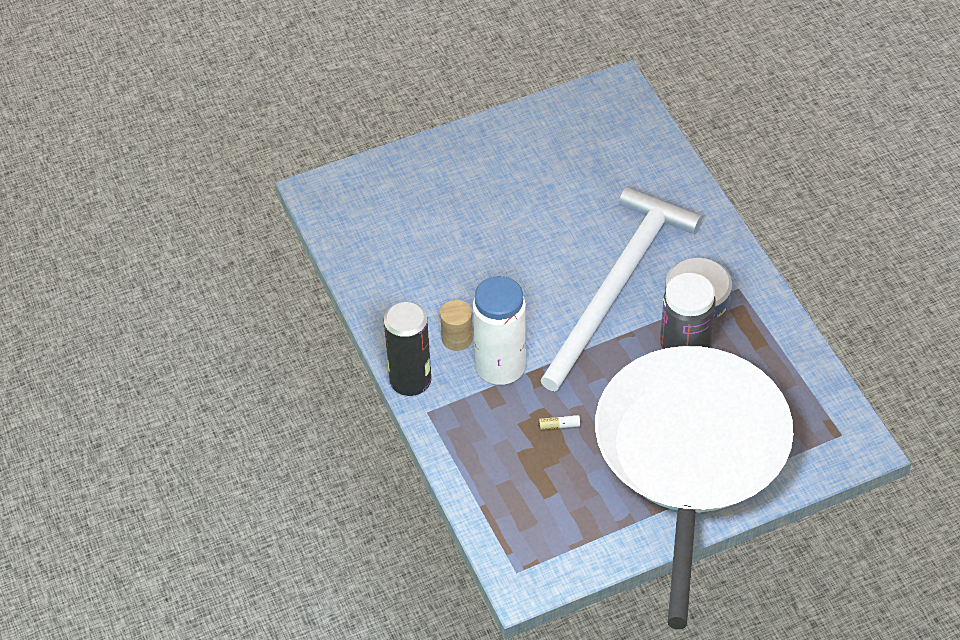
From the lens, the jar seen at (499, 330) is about 2.52 metres away.
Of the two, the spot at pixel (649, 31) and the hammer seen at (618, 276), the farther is the spot at pixel (649, 31).
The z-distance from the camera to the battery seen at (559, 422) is 2.56 metres.
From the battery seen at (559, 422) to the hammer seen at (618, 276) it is 0.23 metres.
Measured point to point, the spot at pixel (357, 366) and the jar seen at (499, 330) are 1.08 metres apart.
